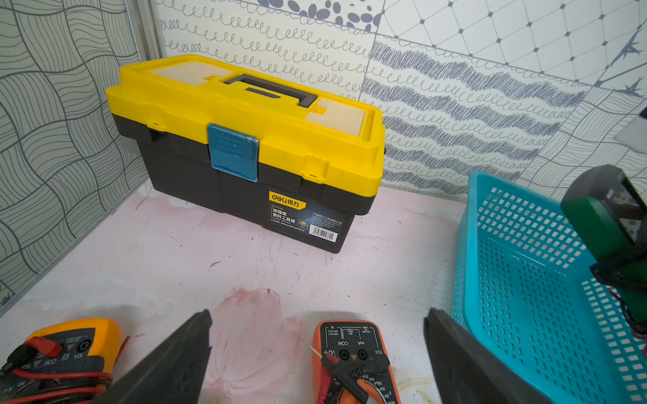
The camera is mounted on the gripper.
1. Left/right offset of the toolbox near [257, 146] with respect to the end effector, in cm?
7.1 centimeters left.
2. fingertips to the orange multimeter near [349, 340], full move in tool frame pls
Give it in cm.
3.2 centimeters right, 14.6 centimeters down, 8.7 centimeters forward.
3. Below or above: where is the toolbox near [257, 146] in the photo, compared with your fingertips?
Above.
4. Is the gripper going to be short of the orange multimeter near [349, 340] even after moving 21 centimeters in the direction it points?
No.
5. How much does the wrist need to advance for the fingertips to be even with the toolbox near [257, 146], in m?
0.196 meters.
